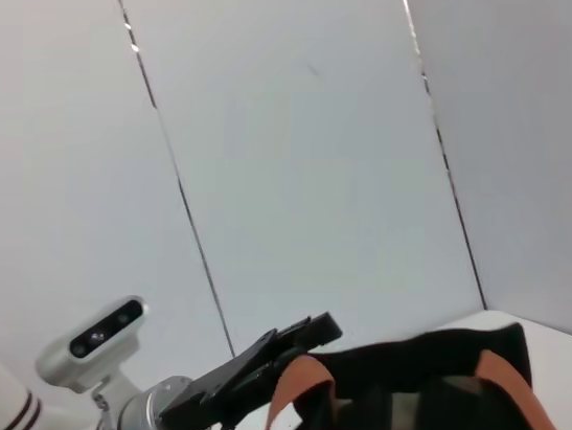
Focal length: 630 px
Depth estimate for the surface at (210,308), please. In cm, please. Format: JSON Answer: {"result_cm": 90}
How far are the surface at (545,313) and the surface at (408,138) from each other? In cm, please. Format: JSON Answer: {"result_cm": 31}
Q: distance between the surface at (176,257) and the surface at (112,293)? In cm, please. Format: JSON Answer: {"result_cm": 10}
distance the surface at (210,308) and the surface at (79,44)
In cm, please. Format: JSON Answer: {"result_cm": 39}
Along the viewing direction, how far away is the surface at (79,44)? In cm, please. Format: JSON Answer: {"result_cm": 83}
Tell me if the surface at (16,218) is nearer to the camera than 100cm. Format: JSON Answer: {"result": true}
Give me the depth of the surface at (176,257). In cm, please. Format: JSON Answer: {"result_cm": 88}
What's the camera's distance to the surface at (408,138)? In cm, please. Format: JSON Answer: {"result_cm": 95}
